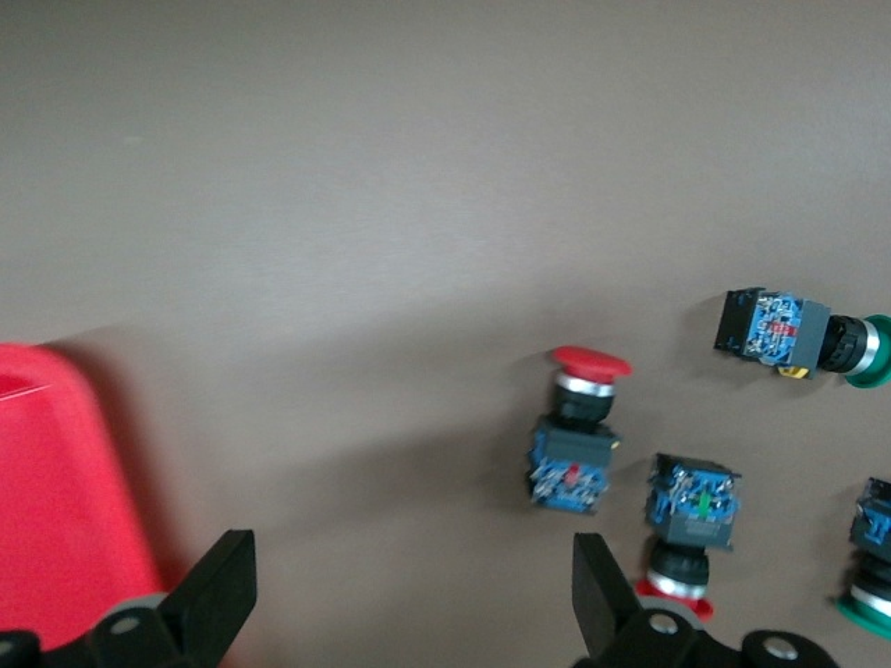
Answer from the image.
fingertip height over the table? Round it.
12 centimeters
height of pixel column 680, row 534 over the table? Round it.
3 centimeters
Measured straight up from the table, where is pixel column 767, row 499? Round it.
0 centimeters
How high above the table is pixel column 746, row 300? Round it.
2 centimeters
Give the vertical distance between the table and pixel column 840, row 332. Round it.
3 centimeters
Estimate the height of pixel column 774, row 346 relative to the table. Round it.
3 centimeters
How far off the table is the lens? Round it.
28 centimeters
